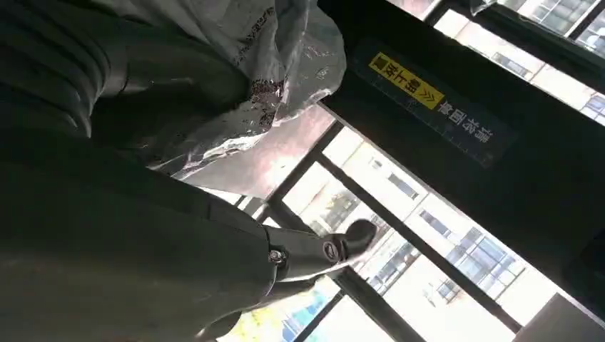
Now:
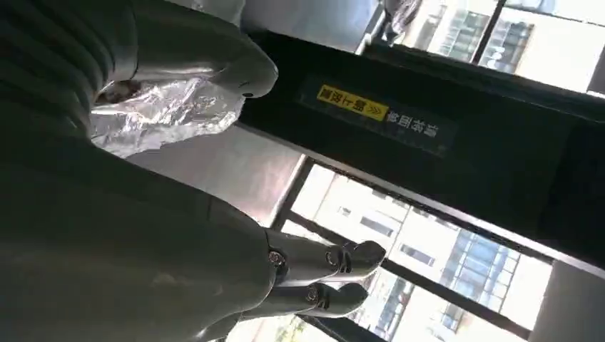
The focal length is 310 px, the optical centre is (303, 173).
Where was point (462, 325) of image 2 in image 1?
[457, 298]
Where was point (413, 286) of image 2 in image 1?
[419, 253]
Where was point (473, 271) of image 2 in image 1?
[486, 253]
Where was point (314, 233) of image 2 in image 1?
[339, 181]
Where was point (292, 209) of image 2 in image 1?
[323, 152]
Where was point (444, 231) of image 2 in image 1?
hidden
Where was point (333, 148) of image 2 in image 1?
[371, 126]
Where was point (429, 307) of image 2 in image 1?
[430, 274]
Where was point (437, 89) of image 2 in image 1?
[507, 88]
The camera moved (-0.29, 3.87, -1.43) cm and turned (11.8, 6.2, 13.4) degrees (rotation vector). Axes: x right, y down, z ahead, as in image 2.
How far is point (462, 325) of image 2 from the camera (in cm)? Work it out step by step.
Match in image 1: (457, 298)
Lens distortion: small
With the camera's turn undone = (457, 298) rotated by (-11.8, -6.2, -13.4) degrees = (463, 331)
Shift in y = 331 − 325 = 6 px, too small to triangulate
Depth by eye ≈ 231.2 cm
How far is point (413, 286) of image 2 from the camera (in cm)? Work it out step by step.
Match in image 1: (419, 253)
Lens distortion: small
With the camera's turn undone = (419, 253) rotated by (-11.8, -6.2, -13.4) degrees = (412, 294)
Shift in y = 294 − 286 = 8 px, too small to triangulate
Depth by eye ≈ 247.2 cm
